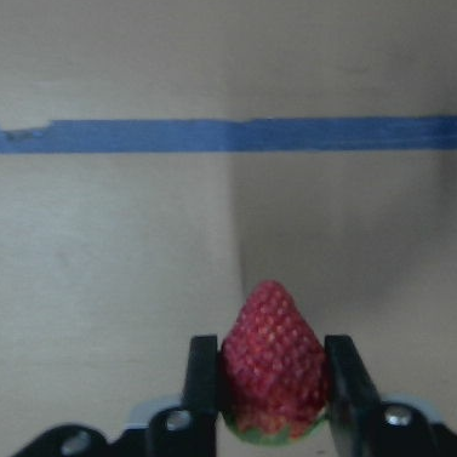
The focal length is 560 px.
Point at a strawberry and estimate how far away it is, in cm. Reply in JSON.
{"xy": [273, 360], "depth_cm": 14.0}
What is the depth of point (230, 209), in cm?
17.2
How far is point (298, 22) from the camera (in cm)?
16.0
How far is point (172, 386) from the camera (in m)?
0.18
